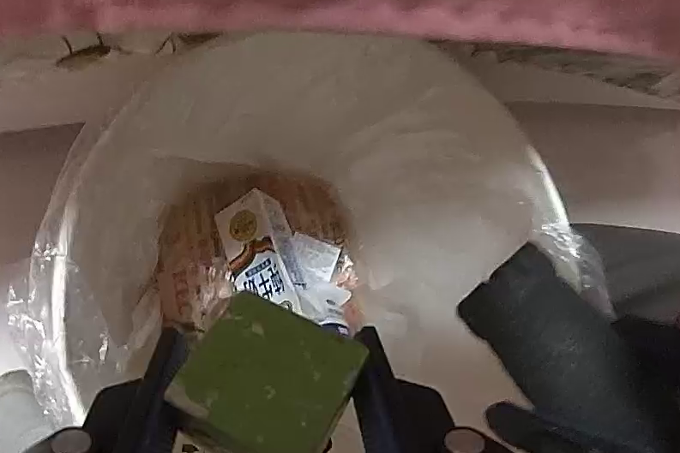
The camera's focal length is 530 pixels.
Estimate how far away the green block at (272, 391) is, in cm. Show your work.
True span ≈ 3.0 cm
Edges: (193, 350), (335, 425)
Span in the image = √((335 - 193)² + (425 - 350)²) = 161 px
Distance from the camera = focal length × true span / span in the image = 530 × 3.0 / 161 = 9.9 cm
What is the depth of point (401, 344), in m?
0.376
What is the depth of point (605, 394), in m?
0.113
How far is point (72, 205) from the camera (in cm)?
18.8
